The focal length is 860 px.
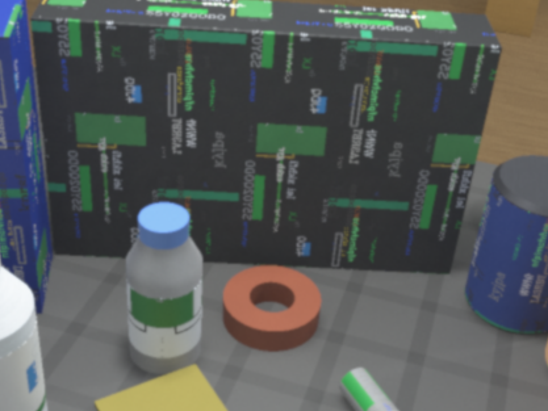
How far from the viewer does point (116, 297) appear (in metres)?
0.619

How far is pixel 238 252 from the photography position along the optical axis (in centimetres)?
65.0

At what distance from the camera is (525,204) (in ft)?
1.821

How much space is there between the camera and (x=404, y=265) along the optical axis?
25.87 inches

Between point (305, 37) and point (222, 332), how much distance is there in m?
0.209

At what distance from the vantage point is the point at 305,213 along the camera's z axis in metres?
0.629

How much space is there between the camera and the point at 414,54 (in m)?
0.555

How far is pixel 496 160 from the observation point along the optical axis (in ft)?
7.538

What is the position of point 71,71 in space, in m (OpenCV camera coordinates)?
(-0.132, -0.088, 0.563)

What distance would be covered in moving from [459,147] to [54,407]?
1.041ft

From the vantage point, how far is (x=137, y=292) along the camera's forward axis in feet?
1.730

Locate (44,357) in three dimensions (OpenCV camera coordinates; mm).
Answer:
(-150, 100, 567)
